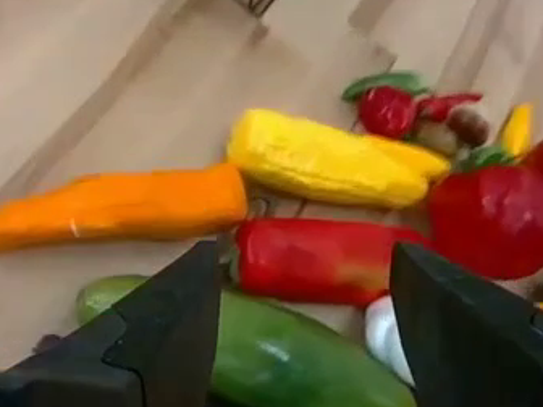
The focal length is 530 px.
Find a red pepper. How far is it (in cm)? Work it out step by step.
Pixel: (328, 259)
Edge pixels: (325, 302), (329, 220)
Size in the image = sqrt((329 - 325)**2 + (302 - 220)**2) = 82 px
Physical size ~ 4.1 cm
Distance = focal length * physical size / size in the image = 530 * 4.1 / 82 = 26.5 cm
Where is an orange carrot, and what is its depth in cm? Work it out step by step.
Pixel: (118, 205)
Edge pixels: (109, 172), (114, 240)
Size in the image = sqrt((114 - 109)**2 + (240 - 172)**2) = 68 px
Physical size ~ 3.1 cm
Distance = focal length * physical size / size in the image = 530 * 3.1 / 68 = 24.2 cm
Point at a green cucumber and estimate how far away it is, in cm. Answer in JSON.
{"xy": [294, 370], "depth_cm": 22.5}
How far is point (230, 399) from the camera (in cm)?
22.1
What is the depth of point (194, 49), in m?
0.312
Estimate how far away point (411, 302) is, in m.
0.094
